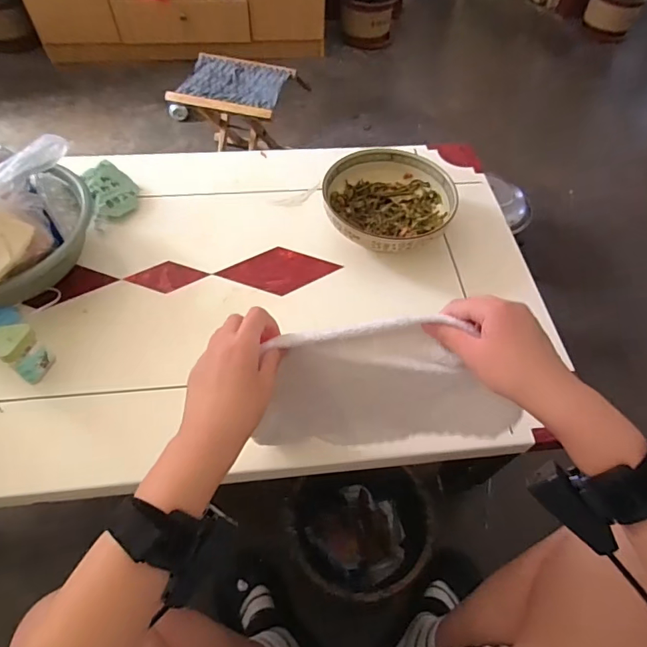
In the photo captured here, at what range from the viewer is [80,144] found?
61.44 inches

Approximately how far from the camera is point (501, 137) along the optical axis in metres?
1.75

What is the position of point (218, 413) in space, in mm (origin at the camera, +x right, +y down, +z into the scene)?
(-80, 69, 355)

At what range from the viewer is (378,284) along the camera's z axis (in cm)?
74.9

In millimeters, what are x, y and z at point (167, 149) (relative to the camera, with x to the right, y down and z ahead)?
(-515, -580, 1547)

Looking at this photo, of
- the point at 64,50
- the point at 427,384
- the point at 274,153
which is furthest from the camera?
the point at 64,50

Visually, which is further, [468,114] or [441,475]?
[468,114]

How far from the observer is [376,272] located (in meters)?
0.76

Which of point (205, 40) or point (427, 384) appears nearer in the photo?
point (427, 384)

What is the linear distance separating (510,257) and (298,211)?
36.3cm

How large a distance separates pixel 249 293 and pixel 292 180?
0.928 feet

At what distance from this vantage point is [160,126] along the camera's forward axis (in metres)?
1.63

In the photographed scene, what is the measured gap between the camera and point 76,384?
25.21 inches

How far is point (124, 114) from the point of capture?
1.68 m

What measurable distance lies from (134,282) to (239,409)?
0.45 meters

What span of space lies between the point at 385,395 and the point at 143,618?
276mm

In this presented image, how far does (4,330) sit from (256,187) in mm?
478

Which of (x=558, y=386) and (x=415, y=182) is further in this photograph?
(x=415, y=182)

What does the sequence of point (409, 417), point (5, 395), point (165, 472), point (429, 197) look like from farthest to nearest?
point (429, 197) → point (5, 395) → point (409, 417) → point (165, 472)

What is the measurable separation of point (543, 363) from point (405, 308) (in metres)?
0.38

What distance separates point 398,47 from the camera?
232.3 cm

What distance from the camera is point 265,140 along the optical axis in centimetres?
144.6

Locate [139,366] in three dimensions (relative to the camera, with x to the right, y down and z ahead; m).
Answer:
(-0.263, 0.062, 0.665)
